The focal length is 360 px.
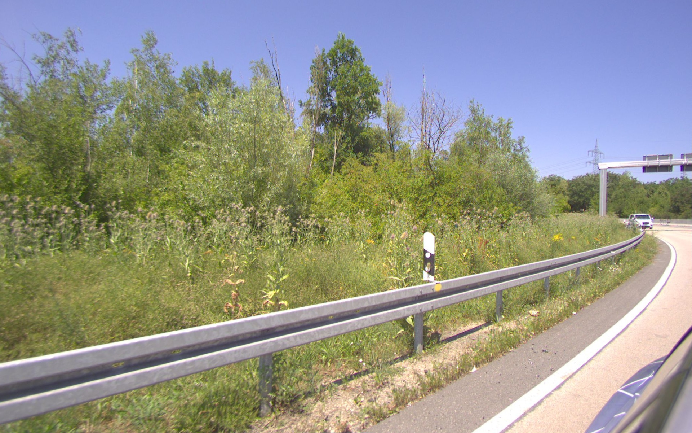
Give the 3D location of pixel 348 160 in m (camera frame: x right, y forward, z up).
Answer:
(0.39, 19.44, 2.69)

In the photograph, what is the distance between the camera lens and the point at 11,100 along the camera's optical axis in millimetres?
9090

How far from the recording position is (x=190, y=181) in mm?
10748

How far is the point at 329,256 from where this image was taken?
6.67 metres

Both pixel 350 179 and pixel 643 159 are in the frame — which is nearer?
pixel 350 179

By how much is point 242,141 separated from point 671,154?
51.0 meters

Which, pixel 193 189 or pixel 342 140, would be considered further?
pixel 342 140

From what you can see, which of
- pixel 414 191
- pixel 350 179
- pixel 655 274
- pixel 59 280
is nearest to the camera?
pixel 59 280

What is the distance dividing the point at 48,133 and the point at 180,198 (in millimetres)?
3874

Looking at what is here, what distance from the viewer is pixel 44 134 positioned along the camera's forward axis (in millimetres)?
9134

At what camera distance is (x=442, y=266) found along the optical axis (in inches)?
287

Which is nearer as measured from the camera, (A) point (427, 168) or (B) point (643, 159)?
(A) point (427, 168)

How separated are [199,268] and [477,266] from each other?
5.84m

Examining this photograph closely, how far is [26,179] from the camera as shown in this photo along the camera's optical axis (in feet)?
32.4

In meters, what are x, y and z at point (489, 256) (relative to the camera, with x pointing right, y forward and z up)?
(3.49, 8.43, -0.99)

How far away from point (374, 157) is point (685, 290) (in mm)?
13312

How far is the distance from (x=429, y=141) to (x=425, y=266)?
15845 mm

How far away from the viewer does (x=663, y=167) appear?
41.8 m

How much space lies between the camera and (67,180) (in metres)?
9.79

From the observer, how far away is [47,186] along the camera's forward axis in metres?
8.85

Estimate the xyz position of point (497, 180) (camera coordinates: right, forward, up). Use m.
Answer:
(10.79, 24.75, 2.14)

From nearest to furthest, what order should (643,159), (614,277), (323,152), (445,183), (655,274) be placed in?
1. (614,277)
2. (655,274)
3. (323,152)
4. (445,183)
5. (643,159)

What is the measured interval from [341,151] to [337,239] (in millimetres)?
13034
